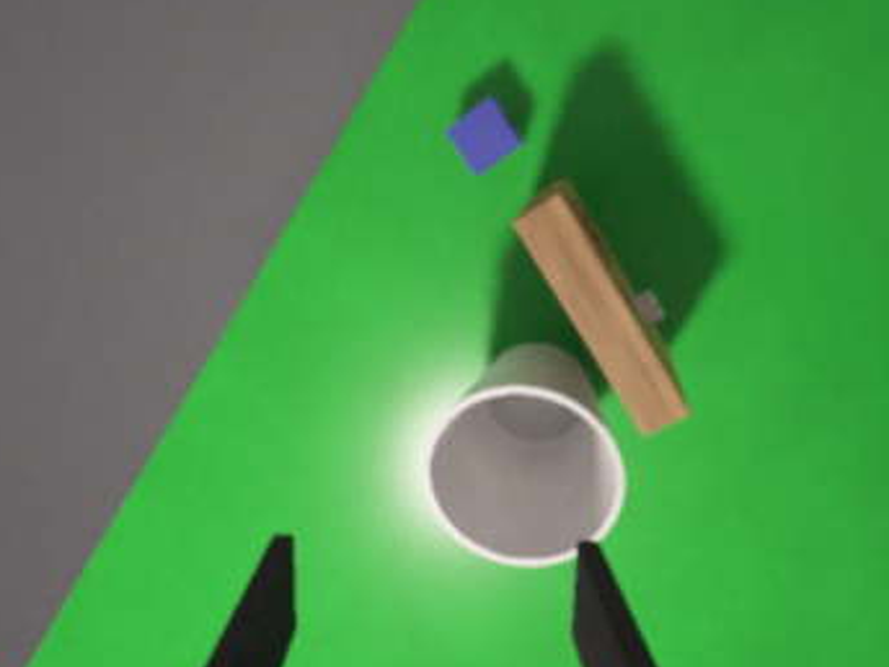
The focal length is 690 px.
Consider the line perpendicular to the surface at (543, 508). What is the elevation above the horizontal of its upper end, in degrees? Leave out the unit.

8

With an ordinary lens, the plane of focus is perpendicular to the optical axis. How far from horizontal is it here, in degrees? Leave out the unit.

20

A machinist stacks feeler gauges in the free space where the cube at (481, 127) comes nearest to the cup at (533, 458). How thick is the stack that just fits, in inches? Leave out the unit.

3.7

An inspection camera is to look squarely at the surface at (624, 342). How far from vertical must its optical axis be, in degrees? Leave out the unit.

0

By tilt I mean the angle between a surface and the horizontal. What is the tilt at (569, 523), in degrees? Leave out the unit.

82

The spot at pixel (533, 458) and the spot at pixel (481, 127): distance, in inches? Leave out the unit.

7.2

